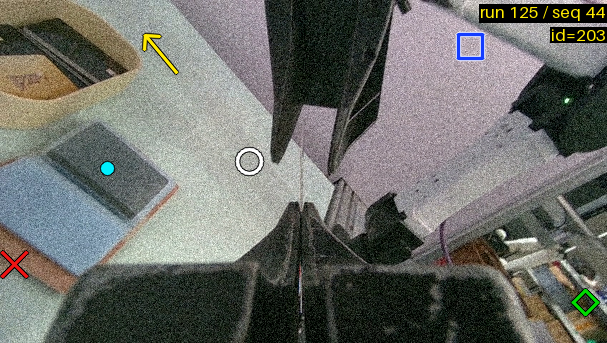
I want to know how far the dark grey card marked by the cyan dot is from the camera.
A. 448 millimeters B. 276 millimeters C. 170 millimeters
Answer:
B.
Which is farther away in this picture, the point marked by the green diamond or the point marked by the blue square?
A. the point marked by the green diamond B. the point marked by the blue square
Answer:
A.
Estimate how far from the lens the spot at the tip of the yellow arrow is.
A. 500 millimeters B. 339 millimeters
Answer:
A.
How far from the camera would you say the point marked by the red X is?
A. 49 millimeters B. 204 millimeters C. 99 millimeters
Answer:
B.
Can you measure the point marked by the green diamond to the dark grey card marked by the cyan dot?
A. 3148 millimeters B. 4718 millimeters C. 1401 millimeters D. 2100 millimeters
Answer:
B.
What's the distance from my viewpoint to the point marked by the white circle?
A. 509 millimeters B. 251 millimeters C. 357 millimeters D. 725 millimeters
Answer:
A.
